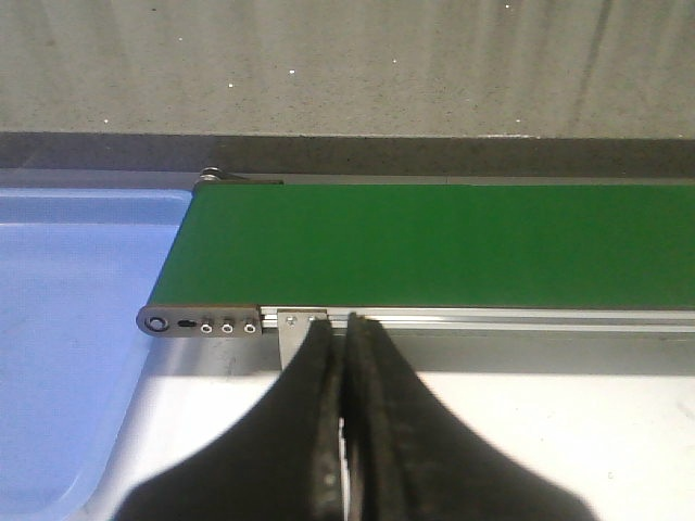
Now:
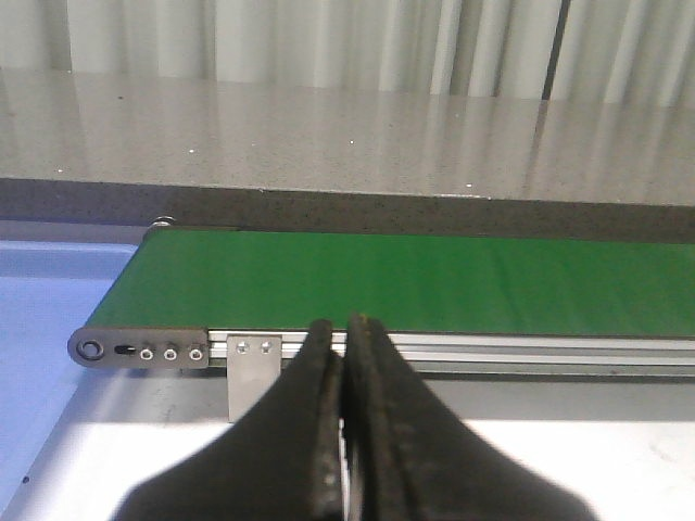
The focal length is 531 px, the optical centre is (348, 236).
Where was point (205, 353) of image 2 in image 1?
[258, 326]
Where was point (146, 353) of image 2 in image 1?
[205, 327]
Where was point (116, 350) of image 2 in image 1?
[179, 323]
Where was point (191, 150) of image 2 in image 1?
[230, 84]
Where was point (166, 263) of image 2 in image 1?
[216, 226]
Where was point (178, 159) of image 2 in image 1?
[218, 97]
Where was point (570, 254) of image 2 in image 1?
[619, 203]
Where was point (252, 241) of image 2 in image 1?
[295, 197]
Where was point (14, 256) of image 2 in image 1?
[76, 205]
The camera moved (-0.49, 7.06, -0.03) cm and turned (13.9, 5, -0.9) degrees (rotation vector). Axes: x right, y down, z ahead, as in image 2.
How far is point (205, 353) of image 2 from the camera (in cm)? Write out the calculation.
Same point in image 1: (258, 326)
Lens distortion: small
Corrected for the turn = (258, 326) rotated by (-13.9, -5, 0.9) degrees = (198, 469)
Shift in y = 469 - 353 = 116 px
Pixels from centre = 469 - 236 = 233 px
Depth = (focal length · move down - pixels from centre · move ahead) / shift = (531 · 7.06 - 233 · (-0.03)) / 116 = (3748.86 - (-6.99)) / 116 = 3755.85 / 116 = 32.4 cm
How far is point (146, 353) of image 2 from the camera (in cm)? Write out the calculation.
Same point in image 1: (205, 327)
Lens distortion: small
Corrected for the turn = (205, 327) rotated by (-13.9, -5, 0.9) degrees = (138, 470)
Shift in y = 470 - 353 = 117 px
Pixels from centre = 470 - 236 = 234 px
Depth = (focal length · move down - pixels from centre · move ahead) / shift = (531 · 7.06 - 234 · (-0.03)) / 117 = (3748.86 - (-7.02)) / 117 = 3755.88 / 117 = 32.1 cm
